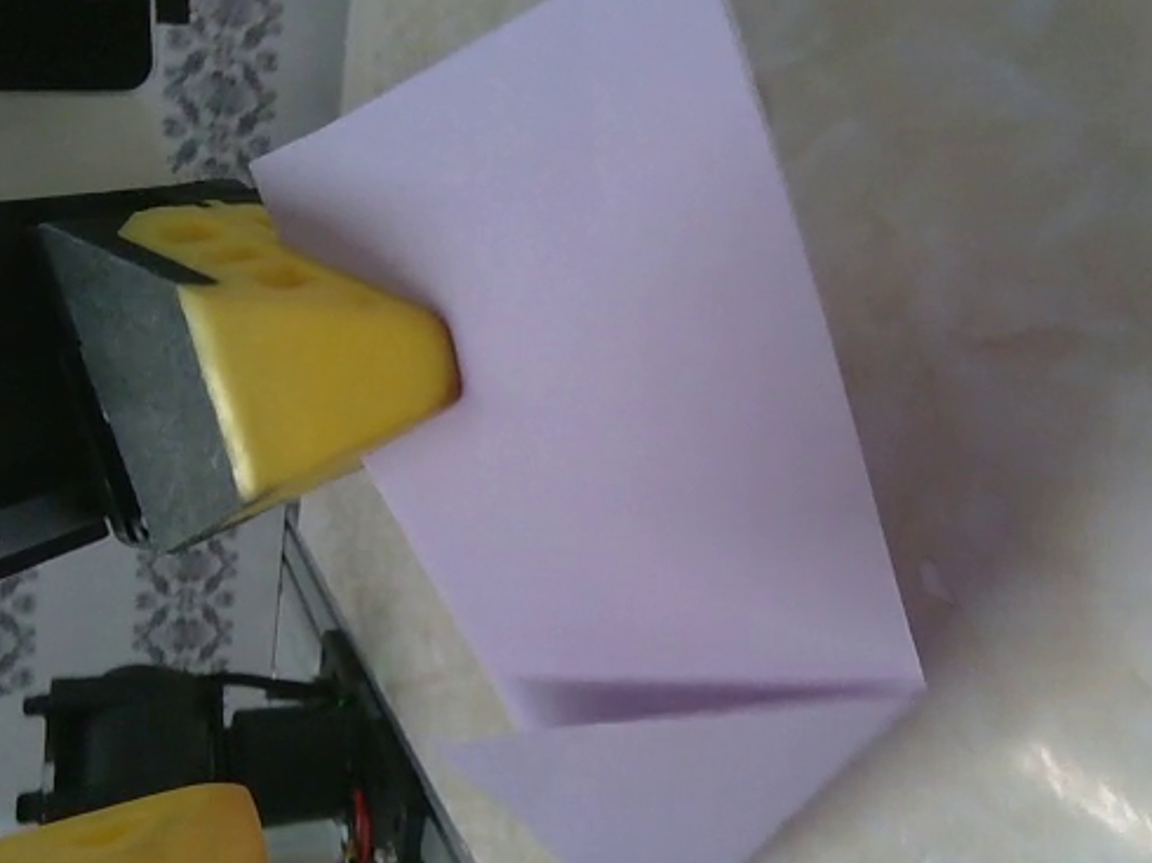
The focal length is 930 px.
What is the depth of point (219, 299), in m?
0.14
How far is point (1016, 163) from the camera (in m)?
0.16
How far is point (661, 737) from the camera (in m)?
0.16
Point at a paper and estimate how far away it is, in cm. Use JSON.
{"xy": [635, 511], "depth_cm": 14.3}
